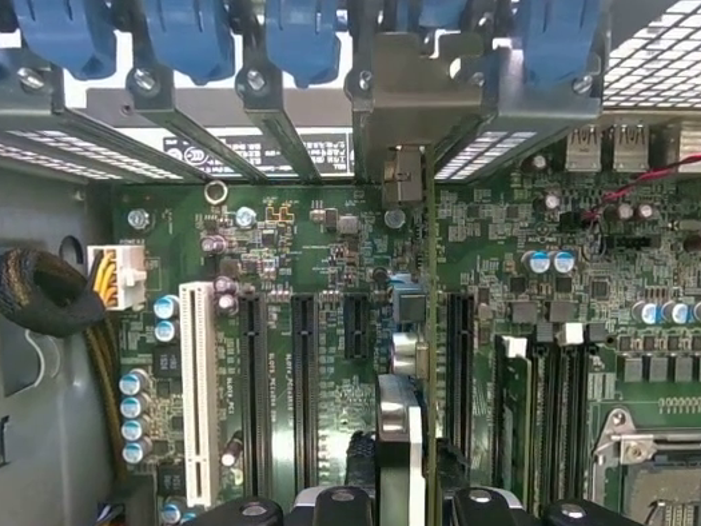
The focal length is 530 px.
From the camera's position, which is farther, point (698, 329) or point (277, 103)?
point (698, 329)

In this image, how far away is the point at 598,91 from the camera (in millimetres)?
100

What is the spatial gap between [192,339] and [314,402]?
0.054m

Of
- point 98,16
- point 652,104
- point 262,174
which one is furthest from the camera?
point 262,174

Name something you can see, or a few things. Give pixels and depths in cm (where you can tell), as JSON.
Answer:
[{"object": "gpu", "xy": [401, 453]}, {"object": "green motherboard", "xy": [310, 251], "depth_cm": 21.0}]

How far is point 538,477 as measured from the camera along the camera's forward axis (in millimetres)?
209

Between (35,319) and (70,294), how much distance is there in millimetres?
20

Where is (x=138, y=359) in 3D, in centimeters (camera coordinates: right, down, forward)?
(-8.4, 3.9, 21.1)

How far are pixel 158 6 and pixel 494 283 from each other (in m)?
0.159

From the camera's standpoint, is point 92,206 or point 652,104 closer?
point 652,104

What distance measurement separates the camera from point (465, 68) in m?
0.098

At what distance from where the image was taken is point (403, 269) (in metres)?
0.210

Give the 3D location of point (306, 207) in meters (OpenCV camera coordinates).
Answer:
(-0.017, -0.022, 0.209)

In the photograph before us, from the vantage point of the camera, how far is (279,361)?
210 millimetres

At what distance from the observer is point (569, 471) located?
0.682 feet

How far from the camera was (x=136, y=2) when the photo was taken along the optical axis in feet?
0.312

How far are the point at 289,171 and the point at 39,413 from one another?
11.6 cm

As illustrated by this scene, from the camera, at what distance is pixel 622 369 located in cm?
20.8
